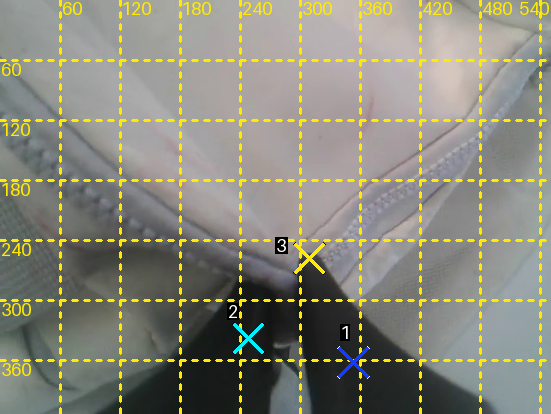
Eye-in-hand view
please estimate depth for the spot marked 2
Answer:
8.0 centimetres from the camera.
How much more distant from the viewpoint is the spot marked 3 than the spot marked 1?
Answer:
About 5.0 centimetres.
